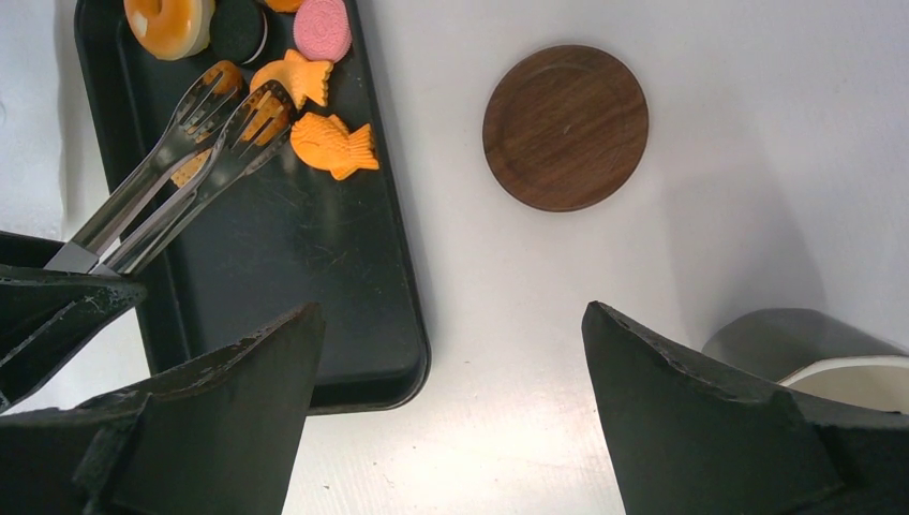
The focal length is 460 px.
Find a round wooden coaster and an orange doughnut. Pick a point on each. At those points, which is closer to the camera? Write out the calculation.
Round wooden coaster: at (565, 127), depth ≈ 24.9 cm
Orange doughnut: at (169, 21), depth ≈ 30.8 cm
Compare the depths: 24.9 < 30.8
Closer: round wooden coaster
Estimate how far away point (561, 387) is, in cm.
27.0
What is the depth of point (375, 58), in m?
0.290
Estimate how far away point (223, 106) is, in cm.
26.7
